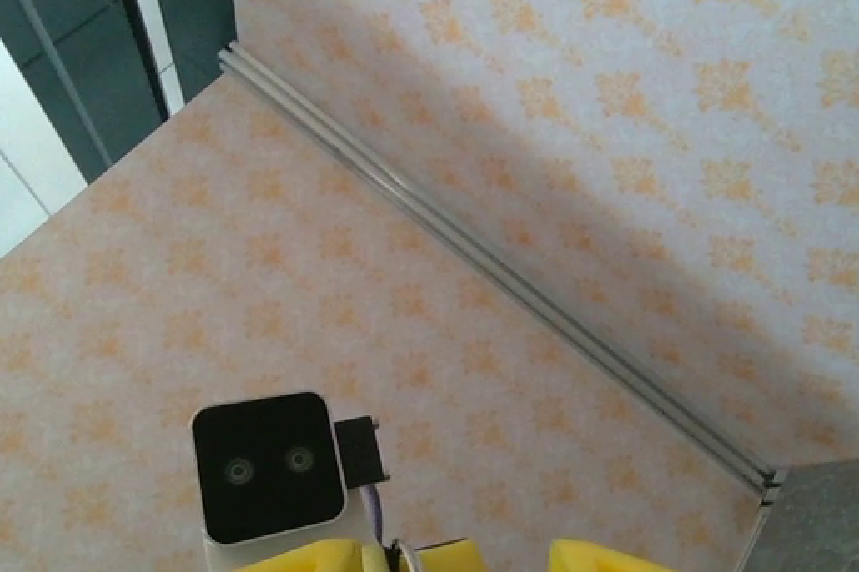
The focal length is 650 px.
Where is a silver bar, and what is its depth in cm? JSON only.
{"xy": [317, 124], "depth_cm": 89.0}
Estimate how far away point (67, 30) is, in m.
2.806
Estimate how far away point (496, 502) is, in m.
0.823
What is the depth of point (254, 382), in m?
0.795
